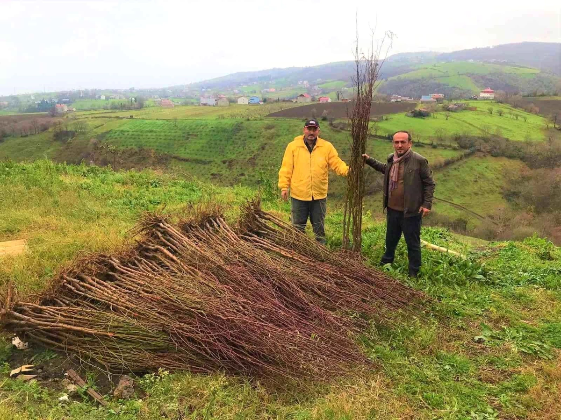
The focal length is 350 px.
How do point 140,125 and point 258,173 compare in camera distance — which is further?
point 140,125

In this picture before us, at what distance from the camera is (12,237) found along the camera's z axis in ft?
17.4

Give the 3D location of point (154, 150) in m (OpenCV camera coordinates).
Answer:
(-16.12, -7.69, 44.31)

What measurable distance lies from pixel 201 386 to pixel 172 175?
9.09m

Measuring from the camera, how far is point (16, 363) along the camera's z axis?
283 cm

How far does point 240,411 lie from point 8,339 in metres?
2.30

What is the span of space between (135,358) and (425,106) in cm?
5875

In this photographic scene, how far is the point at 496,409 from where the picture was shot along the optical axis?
239cm

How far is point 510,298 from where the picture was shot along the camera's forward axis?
3.87m

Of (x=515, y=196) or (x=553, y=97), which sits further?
(x=553, y=97)

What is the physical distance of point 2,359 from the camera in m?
2.83

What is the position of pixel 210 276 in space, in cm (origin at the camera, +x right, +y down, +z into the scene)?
(-69, 65, 339)

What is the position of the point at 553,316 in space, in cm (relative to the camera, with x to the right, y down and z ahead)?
(276, 108, 349)

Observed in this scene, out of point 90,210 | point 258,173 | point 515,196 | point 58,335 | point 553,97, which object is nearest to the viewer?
point 58,335

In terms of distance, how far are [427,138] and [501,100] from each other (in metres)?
30.9

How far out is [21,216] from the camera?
19.2 feet

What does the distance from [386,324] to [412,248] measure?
1362 mm

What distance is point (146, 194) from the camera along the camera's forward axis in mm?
8055

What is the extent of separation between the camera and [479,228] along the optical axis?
80.4 ft

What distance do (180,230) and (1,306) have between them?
189 centimetres

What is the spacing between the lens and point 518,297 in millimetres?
3877

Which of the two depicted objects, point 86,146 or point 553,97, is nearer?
point 86,146

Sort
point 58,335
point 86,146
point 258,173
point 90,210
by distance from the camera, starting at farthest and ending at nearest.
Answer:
point 86,146 → point 258,173 → point 90,210 → point 58,335
